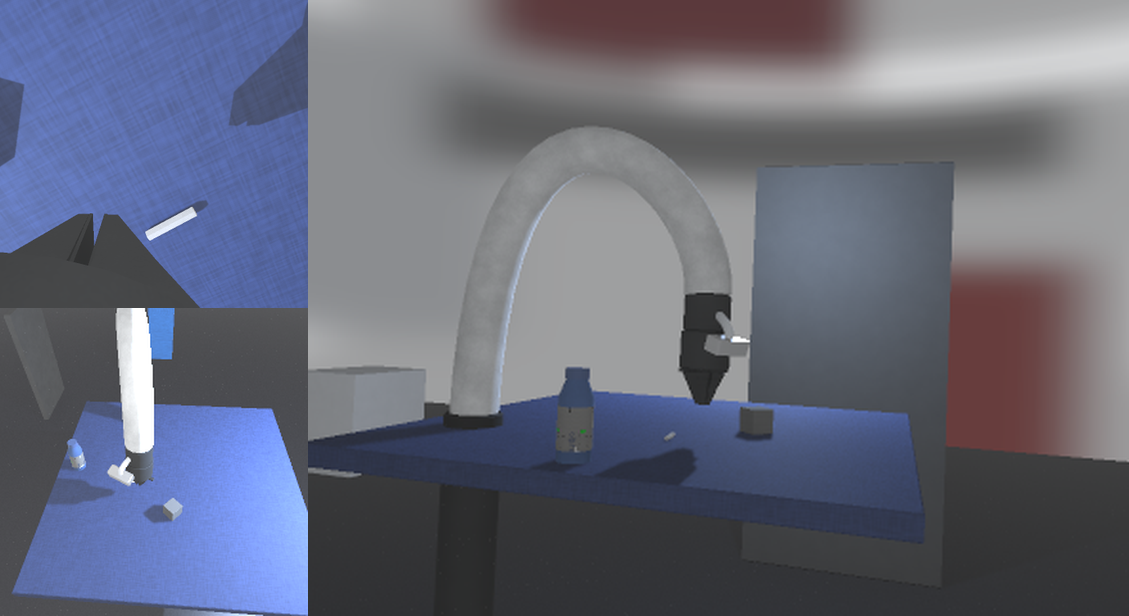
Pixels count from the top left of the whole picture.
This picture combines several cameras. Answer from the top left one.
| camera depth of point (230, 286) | 0.17 m |
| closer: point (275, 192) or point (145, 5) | point (145, 5) |
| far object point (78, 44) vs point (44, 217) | point (44, 217) |
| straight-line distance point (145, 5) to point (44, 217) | 0.14 m |
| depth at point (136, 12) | 0.12 m |
